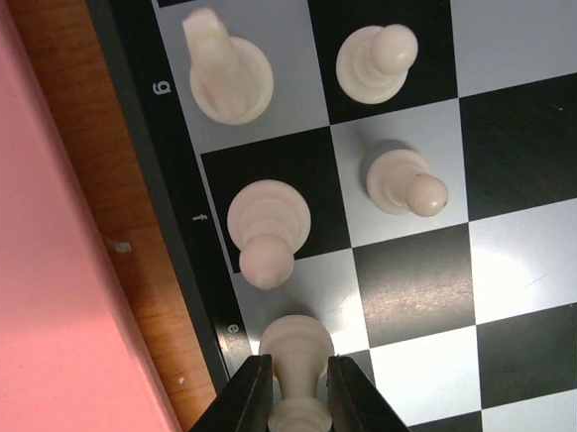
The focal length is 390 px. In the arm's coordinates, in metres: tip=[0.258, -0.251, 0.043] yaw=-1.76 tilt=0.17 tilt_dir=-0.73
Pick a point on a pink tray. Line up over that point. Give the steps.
Pink tray: at (76, 405)
Spot straight below the gripper: (301, 379)
Gap right in the image ≈ -0.072 m
Gap up in the image ≈ -0.028 m
Image right, in the arm's axes = (cos(yaw), sin(yaw)) = (cos(-1.76), sin(-1.76)) = (-0.188, -0.982)
Image up, in the arm's axes = (-sin(yaw), cos(yaw)) = (0.982, -0.188)
Move = gap right × image right + gap up × image up = -0.072 × (-0.188, -0.982) + (-0.028) × (0.982, -0.188) = (-0.014, 0.076) m
Target = tip + move = (0.258, -0.251) + (-0.014, 0.076) = (0.244, -0.175) m
Length of the move = √((-0.014)² + 0.076²) = 0.077 m
Lined up already (within 0.02 m)? 0.077 ≥ 0.02, so no
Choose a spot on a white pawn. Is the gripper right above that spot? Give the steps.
White pawn: at (376, 56)
Spot straight below the gripper: (301, 379)
Gap right in the image ≈ 0.013 m
Gap up in the image ≈ 0.072 m
Image right, in the arm's axes = (cos(yaw), sin(yaw)) = (cos(-1.76), sin(-1.76)) = (-0.188, -0.982)
Image up, in the arm's axes = (-sin(yaw), cos(yaw)) = (0.982, -0.188)
Move = gap right × image right + gap up × image up = 0.013 × (-0.188, -0.982) + 0.072 × (0.982, -0.188) = (0.068, -0.026) m
Target = tip + move = (0.258, -0.251) + (0.068, -0.026) = (0.326, -0.277) m
Length of the move = √(0.068² + (-0.026)²) = 0.073 m
Lined up (within 0.02 m)? 0.073 ≥ 0.02, so no
